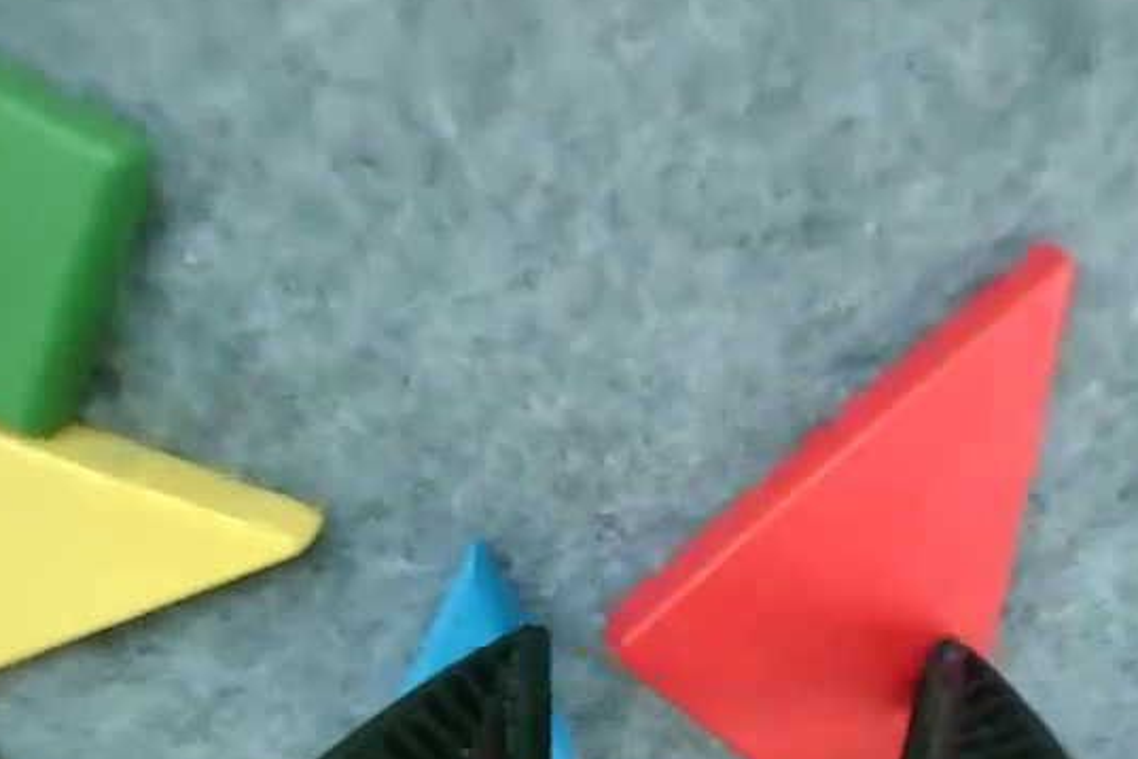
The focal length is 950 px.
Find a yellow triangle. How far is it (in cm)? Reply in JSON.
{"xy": [66, 535], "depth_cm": 11.6}
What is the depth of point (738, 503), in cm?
12.0
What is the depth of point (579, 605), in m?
0.13
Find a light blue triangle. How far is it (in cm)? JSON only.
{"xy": [482, 609], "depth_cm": 12.0}
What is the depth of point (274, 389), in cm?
11.6
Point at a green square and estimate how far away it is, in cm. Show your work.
Pixel: (28, 185)
Edge pixels: (29, 73), (29, 431)
Size in pixels = 431 - 73 = 358 px
Actual size ≈ 3.9 cm
Distance = focal length * actual size / size in pixels = 950 * 3.9 / 358 = 10.3 cm
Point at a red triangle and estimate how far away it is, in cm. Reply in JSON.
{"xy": [787, 630], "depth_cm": 12.2}
